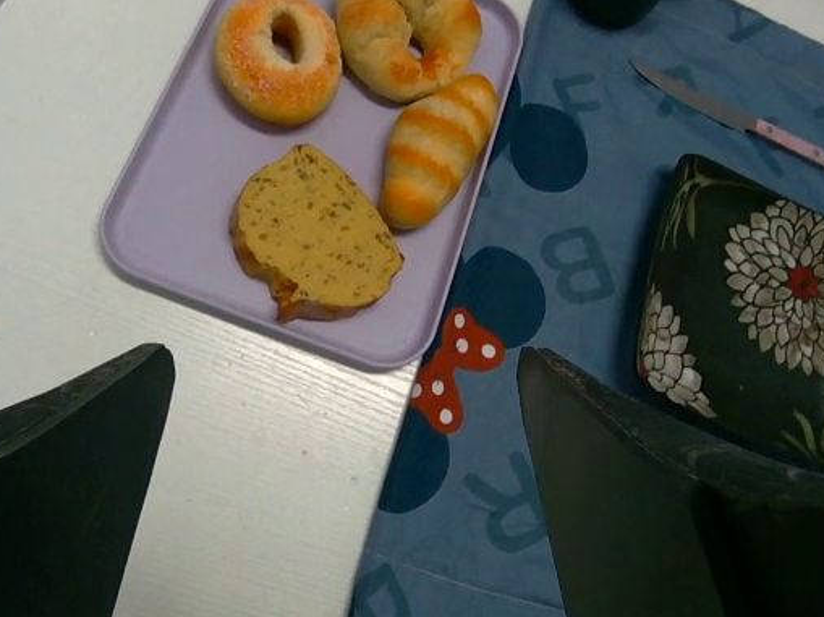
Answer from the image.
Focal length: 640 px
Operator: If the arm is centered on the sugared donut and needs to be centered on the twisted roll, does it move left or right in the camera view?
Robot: Right.
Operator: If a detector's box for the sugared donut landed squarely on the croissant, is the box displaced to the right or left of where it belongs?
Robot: Right.
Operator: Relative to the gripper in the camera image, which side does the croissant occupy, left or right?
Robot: Right.
